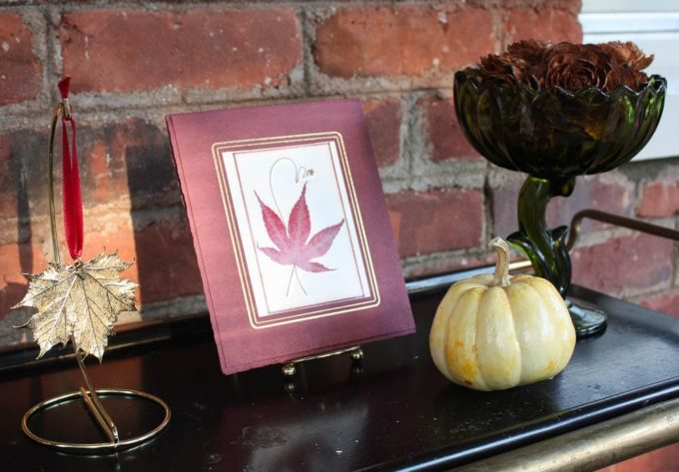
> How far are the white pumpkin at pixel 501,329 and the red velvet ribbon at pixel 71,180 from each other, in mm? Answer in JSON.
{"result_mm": 315}
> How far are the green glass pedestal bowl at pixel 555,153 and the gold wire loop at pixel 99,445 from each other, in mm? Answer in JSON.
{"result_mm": 403}
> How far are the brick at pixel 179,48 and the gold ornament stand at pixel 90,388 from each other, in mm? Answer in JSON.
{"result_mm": 313}
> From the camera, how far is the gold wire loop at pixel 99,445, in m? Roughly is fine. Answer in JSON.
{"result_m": 0.84}
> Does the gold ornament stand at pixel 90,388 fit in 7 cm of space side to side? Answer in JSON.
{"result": false}
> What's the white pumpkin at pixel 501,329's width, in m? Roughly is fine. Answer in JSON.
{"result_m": 0.10}
